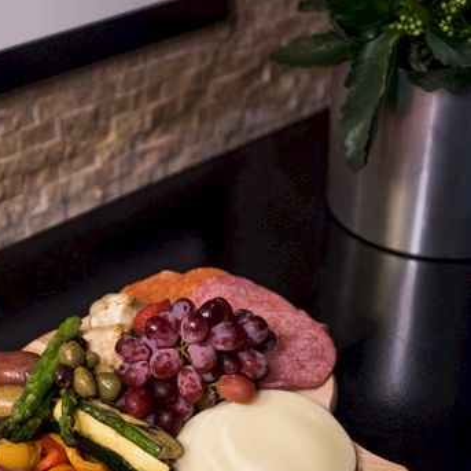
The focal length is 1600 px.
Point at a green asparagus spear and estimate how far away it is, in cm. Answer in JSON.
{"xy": [37, 385], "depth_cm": 107.1}
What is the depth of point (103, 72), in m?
1.409
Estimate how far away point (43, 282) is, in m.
1.310
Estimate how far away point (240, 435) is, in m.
1.055
